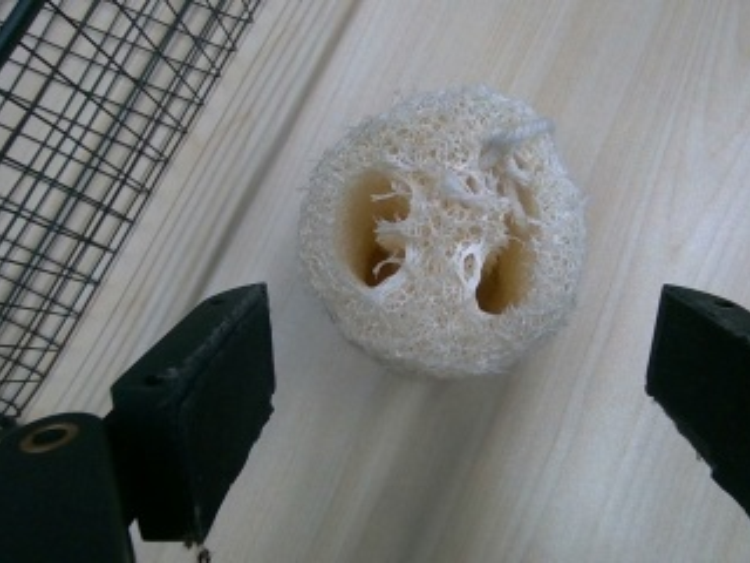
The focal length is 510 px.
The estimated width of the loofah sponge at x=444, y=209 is six centimetres.
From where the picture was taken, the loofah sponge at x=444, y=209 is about eleven centimetres away.
